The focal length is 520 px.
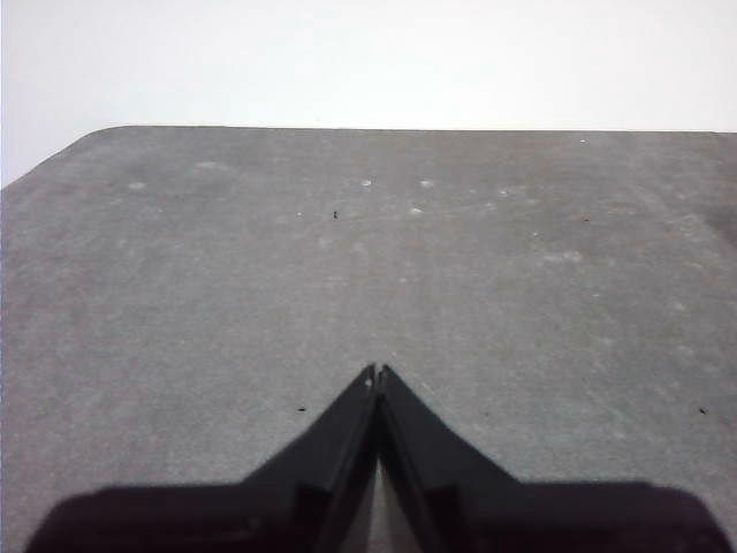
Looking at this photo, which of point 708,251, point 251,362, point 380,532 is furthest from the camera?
point 708,251

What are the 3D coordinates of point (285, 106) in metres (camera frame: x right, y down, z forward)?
(-0.125, -0.232, 0.712)

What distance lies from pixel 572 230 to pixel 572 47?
33.9 cm

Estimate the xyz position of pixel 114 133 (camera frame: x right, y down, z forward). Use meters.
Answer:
(-0.346, -0.190, 0.693)

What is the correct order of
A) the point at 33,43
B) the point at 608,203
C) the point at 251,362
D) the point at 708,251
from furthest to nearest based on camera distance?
the point at 33,43
the point at 608,203
the point at 708,251
the point at 251,362

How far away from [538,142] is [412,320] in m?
0.43

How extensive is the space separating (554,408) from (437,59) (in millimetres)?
535

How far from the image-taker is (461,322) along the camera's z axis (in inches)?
13.80

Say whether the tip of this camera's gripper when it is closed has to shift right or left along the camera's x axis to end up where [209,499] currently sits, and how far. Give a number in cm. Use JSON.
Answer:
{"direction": "left", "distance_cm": 1.8}

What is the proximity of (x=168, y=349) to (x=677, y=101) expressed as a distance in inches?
28.52

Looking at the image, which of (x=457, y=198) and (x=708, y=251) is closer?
(x=708, y=251)

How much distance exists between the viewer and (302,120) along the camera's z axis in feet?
2.37

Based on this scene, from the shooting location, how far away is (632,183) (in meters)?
0.57

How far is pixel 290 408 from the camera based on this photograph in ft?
0.92

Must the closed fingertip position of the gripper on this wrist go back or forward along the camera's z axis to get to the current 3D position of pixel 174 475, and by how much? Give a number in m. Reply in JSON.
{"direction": "forward", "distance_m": 0.112}

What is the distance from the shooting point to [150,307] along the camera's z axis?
1.177ft

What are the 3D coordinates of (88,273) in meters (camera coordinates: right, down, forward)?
(-0.217, -0.003, 0.395)

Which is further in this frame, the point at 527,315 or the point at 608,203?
the point at 608,203

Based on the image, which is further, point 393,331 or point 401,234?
point 401,234

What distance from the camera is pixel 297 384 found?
11.72 inches

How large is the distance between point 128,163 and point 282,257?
295mm

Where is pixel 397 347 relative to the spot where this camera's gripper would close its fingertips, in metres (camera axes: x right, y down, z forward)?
(0.013, 0.017, 0.194)

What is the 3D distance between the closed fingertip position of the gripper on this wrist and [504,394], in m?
0.18

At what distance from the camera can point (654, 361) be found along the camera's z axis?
319 mm

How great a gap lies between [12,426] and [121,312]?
0.333 ft

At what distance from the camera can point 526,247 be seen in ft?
1.45

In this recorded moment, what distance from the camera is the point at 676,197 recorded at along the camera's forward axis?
1.763 ft
